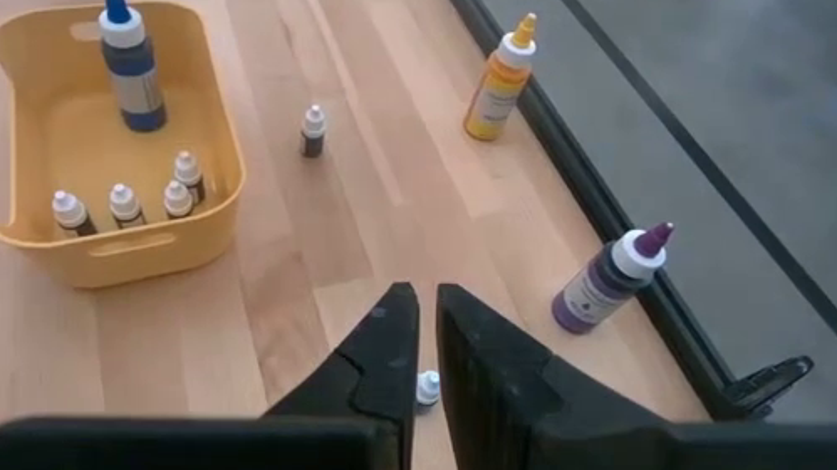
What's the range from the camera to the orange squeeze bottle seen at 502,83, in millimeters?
about 440 millimeters
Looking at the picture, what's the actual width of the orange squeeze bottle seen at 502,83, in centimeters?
about 3.7 centimeters
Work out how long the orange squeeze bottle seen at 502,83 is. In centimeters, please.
about 11.3 centimeters
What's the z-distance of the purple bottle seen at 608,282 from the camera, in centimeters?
about 34.4 centimeters
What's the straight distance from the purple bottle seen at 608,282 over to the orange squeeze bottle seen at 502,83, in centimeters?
about 18.5 centimeters
